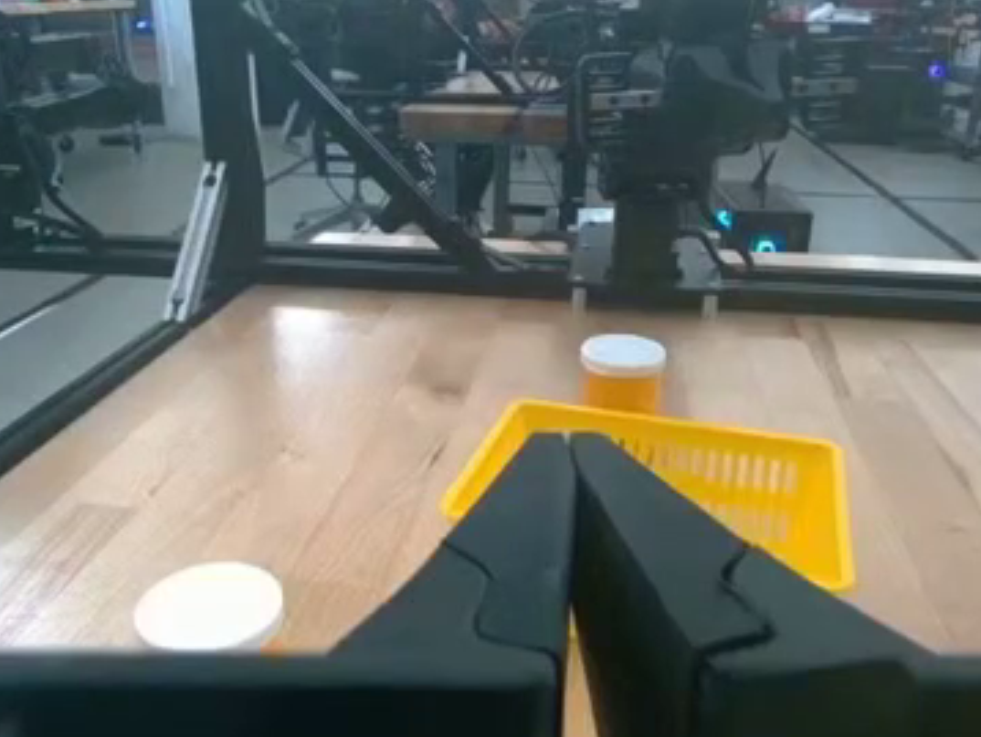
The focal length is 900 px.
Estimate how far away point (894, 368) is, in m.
0.636
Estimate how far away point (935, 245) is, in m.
3.275
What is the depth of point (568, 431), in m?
0.424
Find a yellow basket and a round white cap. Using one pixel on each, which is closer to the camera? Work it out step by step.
Yellow basket: pixel (763, 478), depth ≈ 40.0 cm
Round white cap: pixel (209, 609), depth ≈ 27.8 cm
Compare the depths: 27.8 < 40.0
Closer to the camera: round white cap
